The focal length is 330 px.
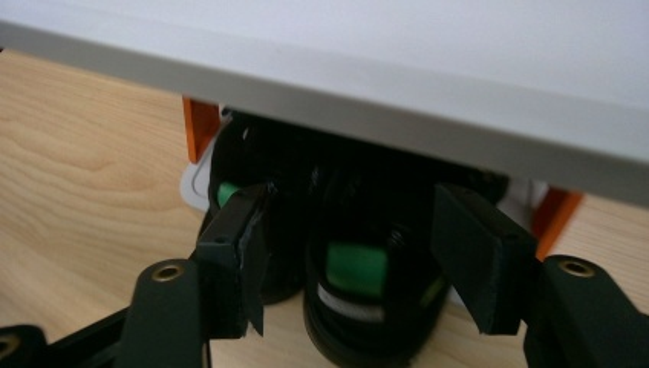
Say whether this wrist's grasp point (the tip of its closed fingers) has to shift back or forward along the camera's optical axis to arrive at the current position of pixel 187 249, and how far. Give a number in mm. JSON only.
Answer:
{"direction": "forward", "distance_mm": 123}

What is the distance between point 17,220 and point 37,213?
0.016 metres

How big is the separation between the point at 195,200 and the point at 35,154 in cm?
17.4

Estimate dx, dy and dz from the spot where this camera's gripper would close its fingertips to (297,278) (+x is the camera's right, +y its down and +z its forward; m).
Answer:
(-0.024, 0.048, 0.081)

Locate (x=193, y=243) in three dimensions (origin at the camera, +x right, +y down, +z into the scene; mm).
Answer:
(-93, 42, 237)

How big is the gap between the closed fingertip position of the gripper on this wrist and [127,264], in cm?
20.1

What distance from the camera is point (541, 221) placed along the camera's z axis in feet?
0.626

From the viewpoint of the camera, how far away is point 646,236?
201 millimetres

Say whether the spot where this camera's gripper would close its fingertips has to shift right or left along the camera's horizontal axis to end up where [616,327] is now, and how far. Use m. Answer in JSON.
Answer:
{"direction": "right", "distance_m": 0.036}

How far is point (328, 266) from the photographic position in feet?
0.512

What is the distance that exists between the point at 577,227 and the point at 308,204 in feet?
0.568

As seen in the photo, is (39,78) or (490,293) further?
(39,78)

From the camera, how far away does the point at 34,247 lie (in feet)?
0.827

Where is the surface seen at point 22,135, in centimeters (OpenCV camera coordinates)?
(-27.9, -4.4, 30.5)

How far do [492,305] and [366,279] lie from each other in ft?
0.280

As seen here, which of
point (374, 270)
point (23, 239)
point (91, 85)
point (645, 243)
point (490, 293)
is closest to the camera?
point (490, 293)

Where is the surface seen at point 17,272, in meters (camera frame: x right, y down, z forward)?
(-0.226, 0.065, 0.245)

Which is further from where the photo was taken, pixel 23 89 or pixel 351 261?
pixel 23 89

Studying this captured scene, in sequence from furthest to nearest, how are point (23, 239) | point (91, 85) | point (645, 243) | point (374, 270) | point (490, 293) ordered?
point (91, 85), point (23, 239), point (645, 243), point (374, 270), point (490, 293)

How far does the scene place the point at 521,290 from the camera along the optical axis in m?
0.071

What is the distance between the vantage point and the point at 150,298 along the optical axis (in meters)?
0.057

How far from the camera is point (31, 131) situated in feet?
1.005

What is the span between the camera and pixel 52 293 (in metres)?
0.234

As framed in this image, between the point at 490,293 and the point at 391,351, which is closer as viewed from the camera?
the point at 490,293

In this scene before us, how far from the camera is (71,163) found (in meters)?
0.284

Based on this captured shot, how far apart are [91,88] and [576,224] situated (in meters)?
0.419

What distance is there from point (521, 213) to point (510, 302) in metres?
0.159
